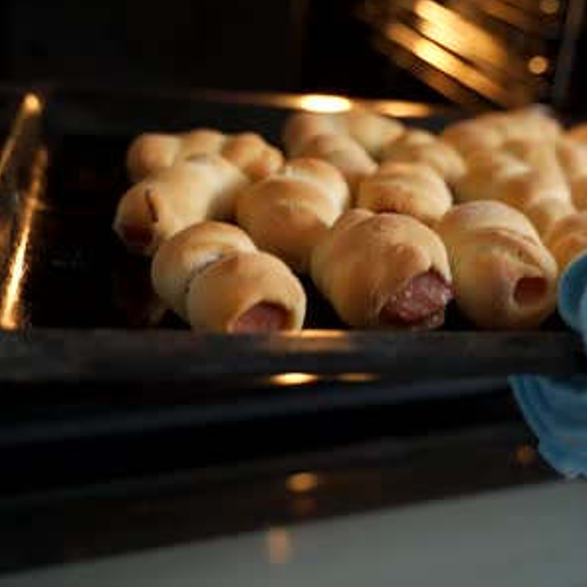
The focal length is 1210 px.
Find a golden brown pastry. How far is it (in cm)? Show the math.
Position in the image: (201, 143)
Edges: (127, 151), (280, 151)
Size in pixels = 280 - 127 = 153 px
Real size ~ 10.1 cm
Depth = focal length * real size / size in pixels = 1210 * 10.1 / 153 = 79.9 cm
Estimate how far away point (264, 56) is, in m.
1.00
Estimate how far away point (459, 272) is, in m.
0.67
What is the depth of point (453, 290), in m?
0.67
